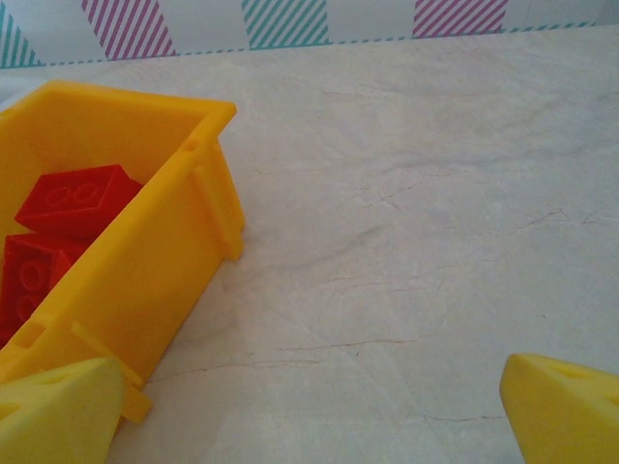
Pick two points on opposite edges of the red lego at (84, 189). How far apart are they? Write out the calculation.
Real span ≈ 4.4 cm
Endpoints: (45, 232), (106, 166)
Apparent span = sqrt((106 - 45)^2 + (232 - 166)^2) = 90 px
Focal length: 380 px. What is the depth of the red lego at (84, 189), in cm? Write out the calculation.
Depth = focal length * real span / apparent span = 380 * 4.4 / 90 = 18.6 cm
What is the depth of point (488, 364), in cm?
16.3
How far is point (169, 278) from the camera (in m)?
0.165
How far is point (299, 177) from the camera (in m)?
0.256
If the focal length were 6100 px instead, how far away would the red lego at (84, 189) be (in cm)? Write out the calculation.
Depth = focal length * real span / apparent span = 6100 * 4.4 / 90 = 298.2 cm
